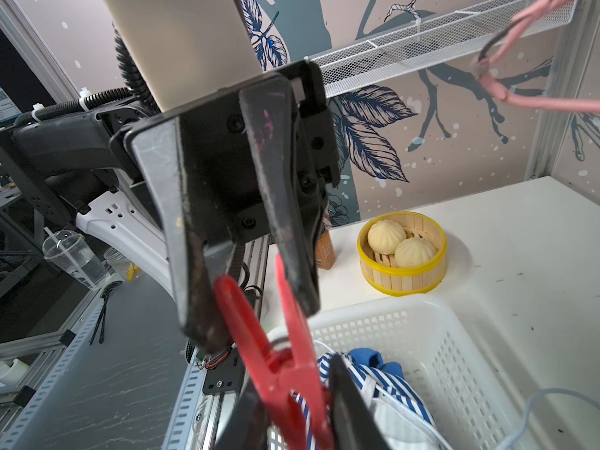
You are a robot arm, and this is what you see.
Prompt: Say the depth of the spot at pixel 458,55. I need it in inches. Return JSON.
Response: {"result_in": 17.6}

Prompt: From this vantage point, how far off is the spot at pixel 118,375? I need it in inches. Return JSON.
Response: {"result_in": 20.5}

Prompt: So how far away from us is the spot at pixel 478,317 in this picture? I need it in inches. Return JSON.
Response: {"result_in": 16.4}

